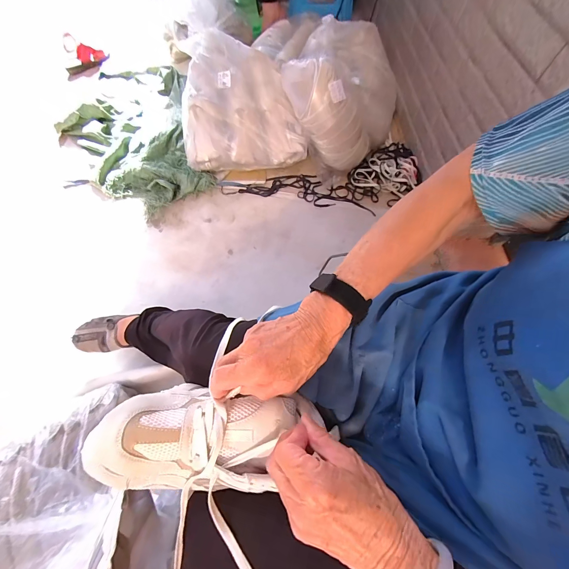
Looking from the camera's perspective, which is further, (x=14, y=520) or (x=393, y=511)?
(x=14, y=520)

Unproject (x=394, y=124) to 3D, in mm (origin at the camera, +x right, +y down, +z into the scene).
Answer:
(433, -632, 1124)

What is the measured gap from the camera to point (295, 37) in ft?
3.99

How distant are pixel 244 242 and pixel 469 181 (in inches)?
27.67

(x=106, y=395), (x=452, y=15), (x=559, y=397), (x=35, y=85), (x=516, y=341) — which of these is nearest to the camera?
(x=559, y=397)

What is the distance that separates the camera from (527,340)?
216 millimetres

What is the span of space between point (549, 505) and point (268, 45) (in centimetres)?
149.4

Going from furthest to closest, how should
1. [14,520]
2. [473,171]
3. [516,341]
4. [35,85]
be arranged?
[35,85], [14,520], [473,171], [516,341]

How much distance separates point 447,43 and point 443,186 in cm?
85.5

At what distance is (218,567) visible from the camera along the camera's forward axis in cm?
31.7

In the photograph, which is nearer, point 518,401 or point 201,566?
point 518,401

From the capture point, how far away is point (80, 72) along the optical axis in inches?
57.26

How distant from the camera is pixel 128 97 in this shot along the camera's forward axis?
4.067 ft

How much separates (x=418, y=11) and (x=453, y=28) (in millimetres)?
223

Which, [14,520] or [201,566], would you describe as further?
[14,520]

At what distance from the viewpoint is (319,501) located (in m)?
0.20

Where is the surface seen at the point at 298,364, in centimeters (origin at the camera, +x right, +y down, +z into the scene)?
(1.3, 7.5, 26.6)

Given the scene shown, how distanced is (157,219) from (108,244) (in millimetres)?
170

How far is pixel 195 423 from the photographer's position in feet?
0.94

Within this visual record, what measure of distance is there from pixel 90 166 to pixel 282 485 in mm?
1260

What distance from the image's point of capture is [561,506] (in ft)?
0.67

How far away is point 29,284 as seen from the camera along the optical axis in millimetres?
876

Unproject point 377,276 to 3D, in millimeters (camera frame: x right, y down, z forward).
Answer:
(91, -8, 280)
